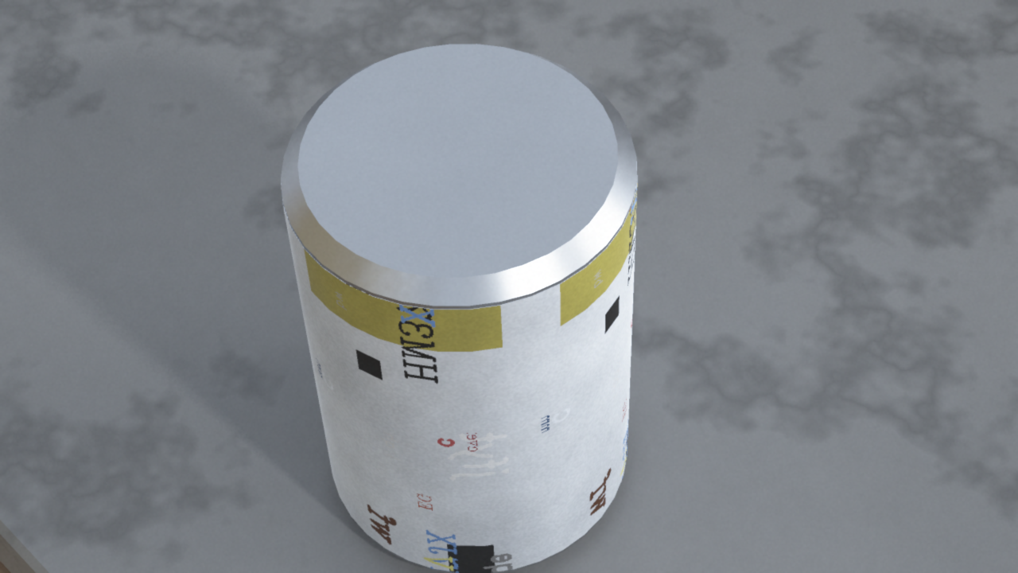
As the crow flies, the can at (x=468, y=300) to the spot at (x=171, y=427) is 0.142 m.
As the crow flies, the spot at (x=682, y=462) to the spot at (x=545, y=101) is 0.116 m.
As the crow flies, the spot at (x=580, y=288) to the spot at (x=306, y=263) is 0.056 m.
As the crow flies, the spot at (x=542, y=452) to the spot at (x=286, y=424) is 0.093 m.
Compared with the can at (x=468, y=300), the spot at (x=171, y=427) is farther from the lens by 0.114 m.
